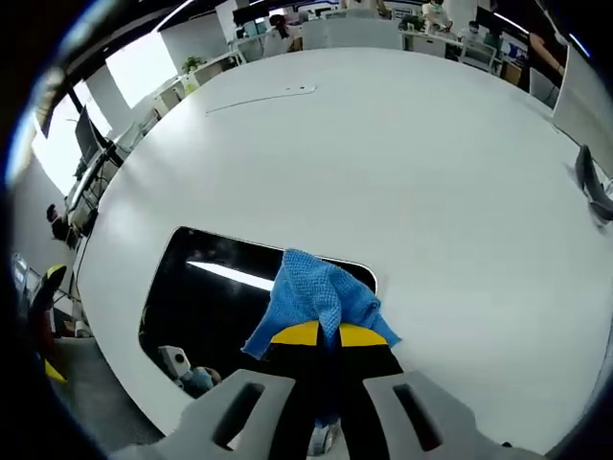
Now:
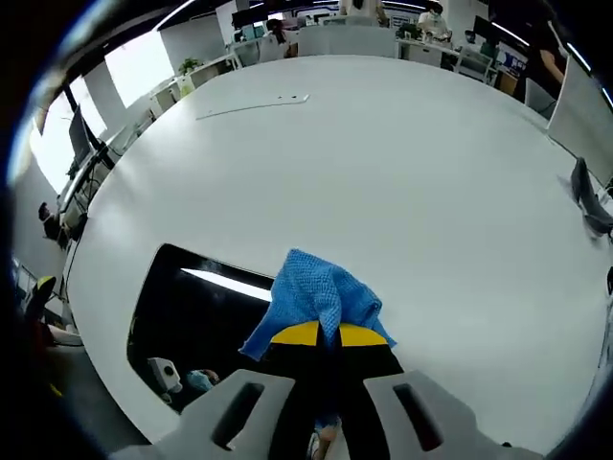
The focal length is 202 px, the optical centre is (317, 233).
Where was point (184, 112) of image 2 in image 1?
[191, 107]
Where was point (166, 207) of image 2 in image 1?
[174, 200]
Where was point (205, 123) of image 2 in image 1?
[214, 116]
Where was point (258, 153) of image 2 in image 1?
[266, 145]
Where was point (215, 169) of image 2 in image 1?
[224, 161]
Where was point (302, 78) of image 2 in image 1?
[308, 70]
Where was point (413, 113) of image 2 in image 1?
[421, 103]
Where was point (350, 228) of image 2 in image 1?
[359, 217]
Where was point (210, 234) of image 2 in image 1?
[218, 225]
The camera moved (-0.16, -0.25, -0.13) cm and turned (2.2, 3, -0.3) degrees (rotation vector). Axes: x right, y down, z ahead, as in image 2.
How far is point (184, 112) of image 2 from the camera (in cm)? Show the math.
Match in image 1: (191, 107)
Lens distortion: too large to triangulate
Depth by eye: about 48.0 cm
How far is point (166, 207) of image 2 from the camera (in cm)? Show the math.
Match in image 1: (174, 200)
Lens distortion: too large to triangulate
Depth by eye: about 22.6 cm
